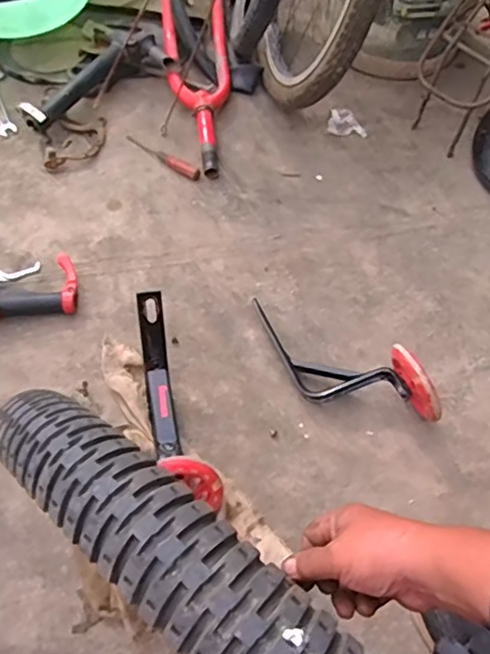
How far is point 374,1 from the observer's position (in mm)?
789

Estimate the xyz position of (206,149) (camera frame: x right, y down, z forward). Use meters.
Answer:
(-0.062, -0.288, 0.999)

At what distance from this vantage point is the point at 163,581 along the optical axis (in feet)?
0.841

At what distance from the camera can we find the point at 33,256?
0.910 metres

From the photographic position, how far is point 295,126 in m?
1.080

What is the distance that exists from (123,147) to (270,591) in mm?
894

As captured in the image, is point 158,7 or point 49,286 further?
point 158,7

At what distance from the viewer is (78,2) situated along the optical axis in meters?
1.073

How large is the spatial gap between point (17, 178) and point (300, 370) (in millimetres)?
542

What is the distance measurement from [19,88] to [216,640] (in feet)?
3.370

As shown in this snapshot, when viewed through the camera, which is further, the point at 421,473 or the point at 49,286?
the point at 49,286

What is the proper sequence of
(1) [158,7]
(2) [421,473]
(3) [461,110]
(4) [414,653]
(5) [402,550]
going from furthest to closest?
1. (1) [158,7]
2. (3) [461,110]
3. (2) [421,473]
4. (4) [414,653]
5. (5) [402,550]

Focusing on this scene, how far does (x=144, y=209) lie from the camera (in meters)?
0.967

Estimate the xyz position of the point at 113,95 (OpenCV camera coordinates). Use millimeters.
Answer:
(-227, -401, 1071)

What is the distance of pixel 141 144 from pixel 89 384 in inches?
17.03

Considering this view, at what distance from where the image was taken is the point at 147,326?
77.2 centimetres

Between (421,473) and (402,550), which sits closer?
(402,550)

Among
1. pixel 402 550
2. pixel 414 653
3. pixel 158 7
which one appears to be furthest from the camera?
pixel 158 7

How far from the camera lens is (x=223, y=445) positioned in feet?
2.625

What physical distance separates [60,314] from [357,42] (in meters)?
0.552

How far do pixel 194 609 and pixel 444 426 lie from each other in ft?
2.091

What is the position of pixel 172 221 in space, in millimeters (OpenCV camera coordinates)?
(-114, -166, 969)

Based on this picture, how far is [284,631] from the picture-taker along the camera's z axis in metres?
0.242
